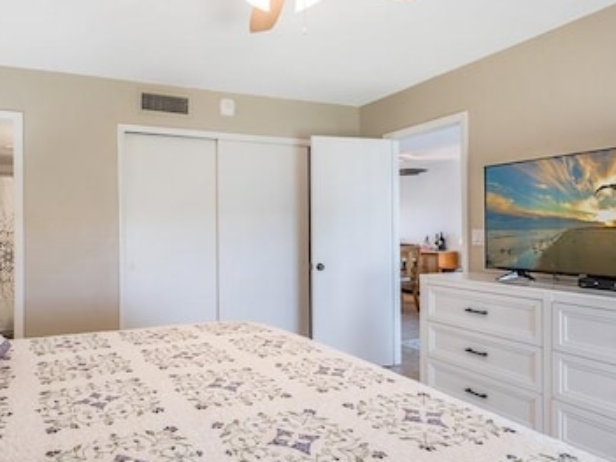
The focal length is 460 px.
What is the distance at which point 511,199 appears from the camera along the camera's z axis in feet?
9.53

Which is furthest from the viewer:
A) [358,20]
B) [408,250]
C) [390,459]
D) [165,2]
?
[408,250]

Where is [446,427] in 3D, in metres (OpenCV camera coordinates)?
(0.32, 0.48, 1.20)

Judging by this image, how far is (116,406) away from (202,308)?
2485 mm

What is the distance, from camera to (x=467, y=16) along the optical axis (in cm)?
262

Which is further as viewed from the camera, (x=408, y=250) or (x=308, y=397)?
(x=408, y=250)

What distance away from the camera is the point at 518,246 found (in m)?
2.88

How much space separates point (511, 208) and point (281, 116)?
6.38ft

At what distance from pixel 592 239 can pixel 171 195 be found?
2666 millimetres

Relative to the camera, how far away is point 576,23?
2761mm

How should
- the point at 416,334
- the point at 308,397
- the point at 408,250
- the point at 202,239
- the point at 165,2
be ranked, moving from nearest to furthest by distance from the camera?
1. the point at 308,397
2. the point at 165,2
3. the point at 202,239
4. the point at 416,334
5. the point at 408,250

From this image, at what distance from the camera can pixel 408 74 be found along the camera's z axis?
3.54 meters

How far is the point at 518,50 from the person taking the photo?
3047 millimetres

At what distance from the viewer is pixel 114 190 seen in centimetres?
318

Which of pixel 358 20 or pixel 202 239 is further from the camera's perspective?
pixel 202 239

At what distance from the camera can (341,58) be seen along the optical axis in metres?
3.12

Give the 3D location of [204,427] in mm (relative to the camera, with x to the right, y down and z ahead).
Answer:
(-263, 486, 1102)

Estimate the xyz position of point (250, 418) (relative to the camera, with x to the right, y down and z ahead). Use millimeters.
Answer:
(-159, 485, 1173)

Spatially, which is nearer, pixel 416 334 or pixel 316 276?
pixel 316 276

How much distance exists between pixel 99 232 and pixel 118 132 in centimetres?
76

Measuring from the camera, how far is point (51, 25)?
229cm

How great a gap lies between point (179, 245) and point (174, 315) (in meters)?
0.56

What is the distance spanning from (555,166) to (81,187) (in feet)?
9.59
